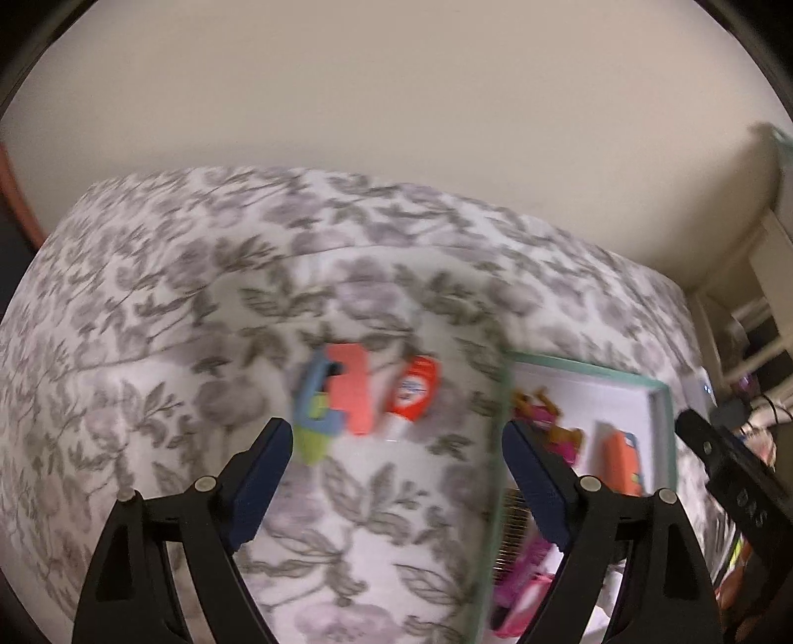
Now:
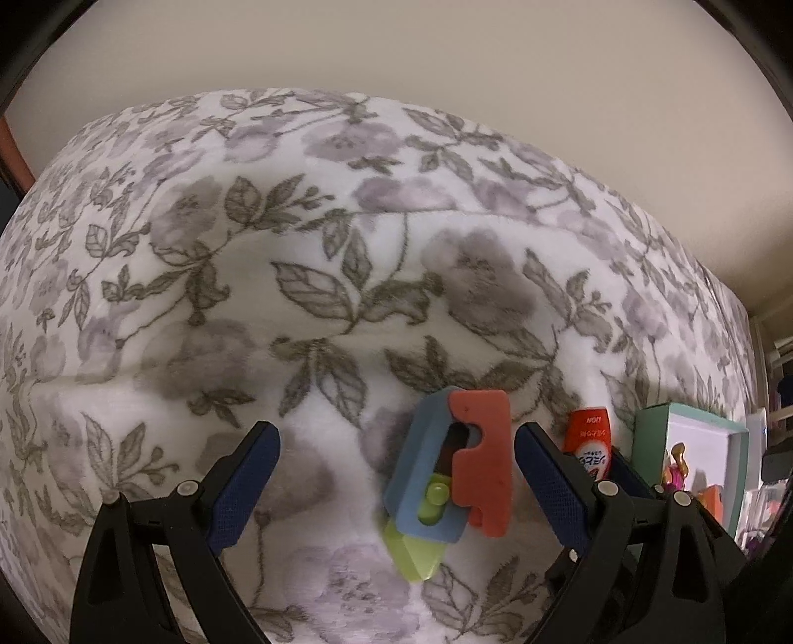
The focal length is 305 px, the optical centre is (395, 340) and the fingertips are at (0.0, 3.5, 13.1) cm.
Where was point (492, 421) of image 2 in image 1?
[353, 360]
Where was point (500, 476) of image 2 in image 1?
[358, 392]
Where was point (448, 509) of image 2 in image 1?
[326, 412]
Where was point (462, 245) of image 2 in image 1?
[350, 268]
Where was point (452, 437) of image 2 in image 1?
[328, 370]
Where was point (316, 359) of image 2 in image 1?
[261, 337]
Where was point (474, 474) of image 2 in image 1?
[341, 390]
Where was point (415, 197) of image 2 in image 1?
[324, 242]
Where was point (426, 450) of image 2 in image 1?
[314, 379]
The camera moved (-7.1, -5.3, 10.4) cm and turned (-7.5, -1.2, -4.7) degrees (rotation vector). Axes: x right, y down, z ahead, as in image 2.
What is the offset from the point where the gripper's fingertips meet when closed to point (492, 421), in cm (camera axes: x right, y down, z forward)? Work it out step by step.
Match in image 1: (353, 360)
Lens distortion: small
With the camera's turn undone = (353, 360) rotated by (7.5, 1.2, 4.7) degrees = (360, 317)
Shift in x = 360 - 492 = -132 px
Pixels from centre = 360 - 395 = -35 px
Depth = (focal length * move right - pixels from centre * move ahead) / shift = (305 * (-7.1) - (-35) * 10.4) / (-132) = (-2165.5 - (-364)) / (-132) = -1801.5 / (-132) = 13.6 cm
Right of the camera ≈ 4.7 cm
Down from the camera ≈ 3.9 cm
From the fingertips = (right, down, depth) - fingertips = (4.7, 3.9, 13.6) - (0.0, 3.5, 13.1) = (4.7, 0.4, 0.5) cm
Between the fingers? maybe
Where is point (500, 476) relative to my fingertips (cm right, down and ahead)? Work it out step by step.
Match in image 1: (358, 392)
Lens distortion: too large to triangulate
Depth by eye ≈ 12.0 cm
Right of the camera ≈ 4.7 cm
Down from the camera ≈ 6.0 cm
From the fingertips = (right, down, depth) - fingertips = (4.7, 6.0, 12.0) - (0.0, 3.5, 13.1) = (4.7, 2.5, -1.1) cm
Between the fingers? no
